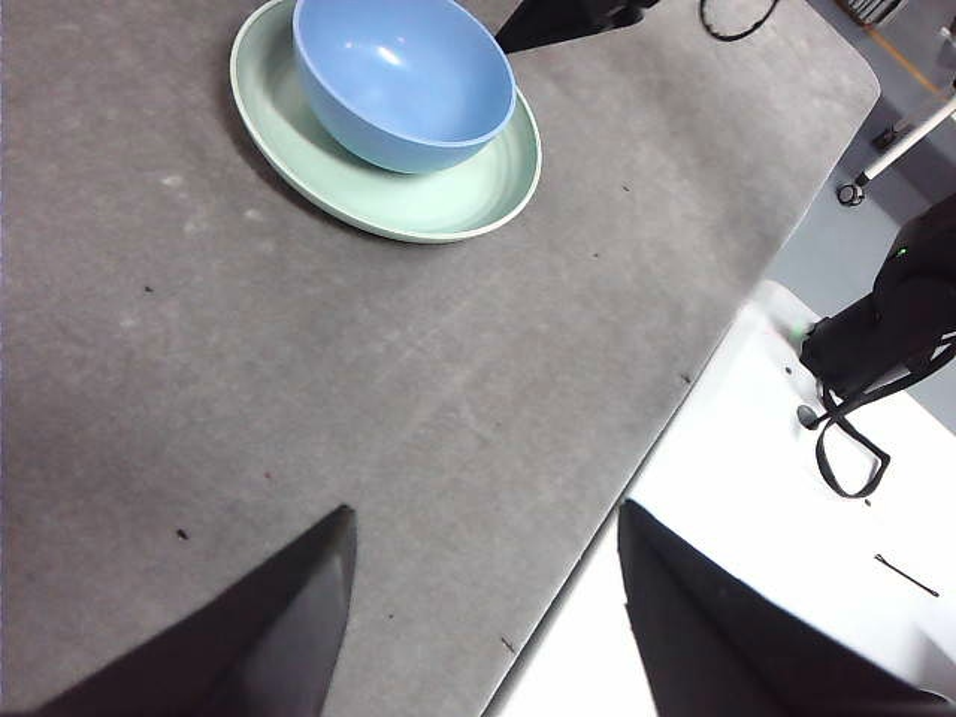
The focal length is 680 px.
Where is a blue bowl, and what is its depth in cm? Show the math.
Location: (407, 78)
Edge pixels: (303, 86), (514, 86)
Span in pixels = 514 - 303 = 211 px
Real span ≈ 13.5 cm
Depth = focal length × real span / span in pixels = 680 × 13.5 / 211 = 43.5 cm
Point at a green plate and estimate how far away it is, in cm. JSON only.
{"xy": [459, 202], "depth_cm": 44.6}
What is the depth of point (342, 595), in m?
0.112
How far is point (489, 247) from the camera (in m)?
0.444
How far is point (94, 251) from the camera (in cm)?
33.0
